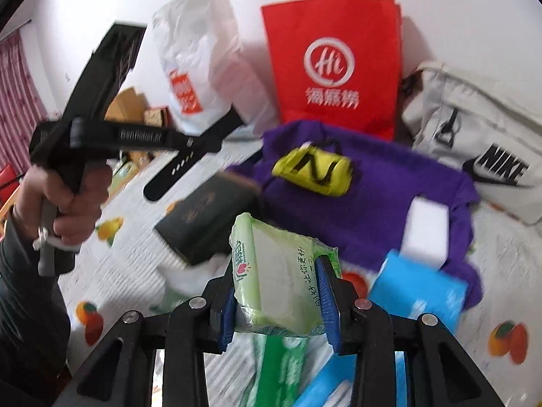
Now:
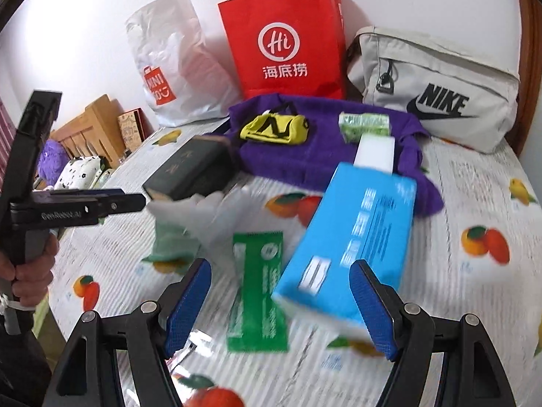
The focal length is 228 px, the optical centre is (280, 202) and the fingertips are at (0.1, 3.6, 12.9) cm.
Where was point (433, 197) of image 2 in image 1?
[475, 289]
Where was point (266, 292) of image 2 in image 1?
[283, 383]
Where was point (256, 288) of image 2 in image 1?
[272, 378]
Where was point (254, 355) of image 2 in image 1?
out of view
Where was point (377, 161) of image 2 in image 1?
[428, 244]
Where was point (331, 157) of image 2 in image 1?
[377, 221]
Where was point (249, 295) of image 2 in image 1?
[264, 383]
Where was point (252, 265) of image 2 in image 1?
[271, 354]
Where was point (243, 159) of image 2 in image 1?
[275, 206]
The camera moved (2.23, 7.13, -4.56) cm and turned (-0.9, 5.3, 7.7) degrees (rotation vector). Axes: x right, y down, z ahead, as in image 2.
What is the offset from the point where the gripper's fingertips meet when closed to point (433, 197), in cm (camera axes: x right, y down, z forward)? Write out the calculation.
Match in image 1: (475, 289)
Lens distortion: too large to triangulate
Estimated depth ≈ 23.4 cm
Right of the camera ≈ 18.8 cm
Down from the camera ≈ -0.7 cm
From the fingertips = (right, down, depth) − fingertips = (18.8, -0.7, 23.4) − (0.1, 3.6, 12.9) = (18.7, -4.3, 10.5) cm
Between the fingers? no
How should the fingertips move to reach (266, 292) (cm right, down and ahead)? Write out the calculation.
Match in image 1: (283, 383)
Lens distortion: too large to triangulate
Estimated depth ≈ 20.2 cm
Right of the camera ≈ -1.3 cm
Down from the camera ≈ 8.5 cm
From the fingertips = (right, down, depth) − fingertips = (-1.3, 8.5, 20.2) − (0.1, 3.6, 12.9) = (-1.4, 4.9, 7.3) cm
Between the fingers? no
